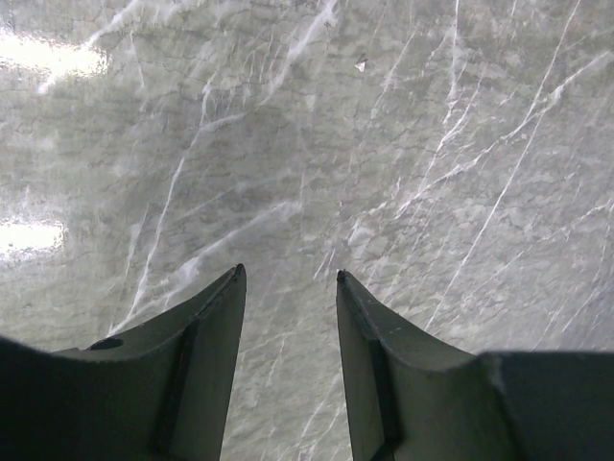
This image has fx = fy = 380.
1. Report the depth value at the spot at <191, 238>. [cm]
25.1 cm
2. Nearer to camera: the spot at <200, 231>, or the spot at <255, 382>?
The spot at <200, 231>
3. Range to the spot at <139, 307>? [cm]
25.0 cm
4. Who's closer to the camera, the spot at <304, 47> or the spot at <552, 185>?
The spot at <304, 47>
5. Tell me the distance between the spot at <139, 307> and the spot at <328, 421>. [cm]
22.4 cm
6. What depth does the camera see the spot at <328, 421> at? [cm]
36.8 cm
